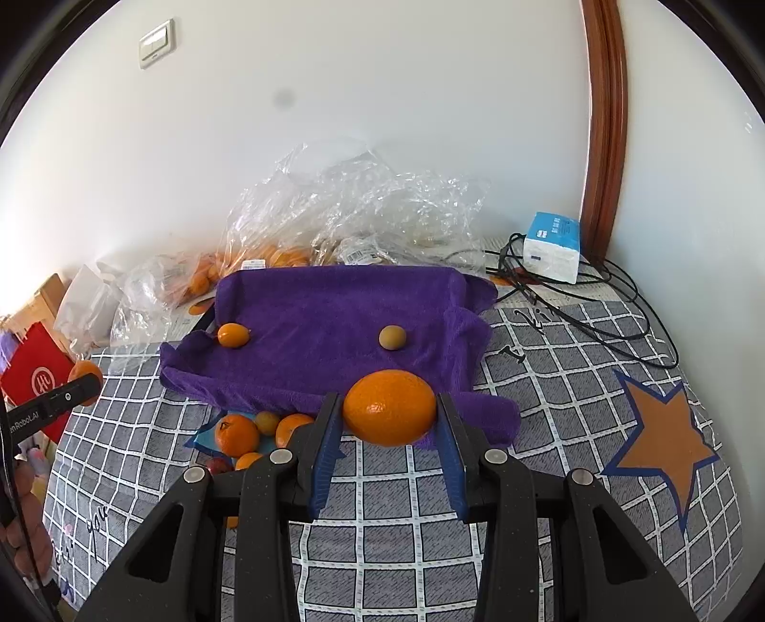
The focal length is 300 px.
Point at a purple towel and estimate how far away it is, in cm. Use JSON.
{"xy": [314, 322], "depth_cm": 35.6}
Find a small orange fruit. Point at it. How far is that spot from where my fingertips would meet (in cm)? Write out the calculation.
Where the fingertips would meet: pixel (390, 407), depth ~ 12.9 cm
Small orange fruit: pixel (388, 409), depth ~ 10.2 cm
Forward = object depth - fingertip depth = 10.2 - 12.9 = -2.7 cm
Right of the fingertips ~ -0.1 cm
Down from the fingertips ~ -0.7 cm
Distance = sqrt(forward**2 + right**2 + down**2) = sqrt((-2.7)**2 + (-0.1)**2 + (-0.7)**2) = 2.8 cm
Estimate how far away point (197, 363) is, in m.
0.311
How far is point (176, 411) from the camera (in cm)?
27.0
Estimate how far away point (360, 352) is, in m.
0.313
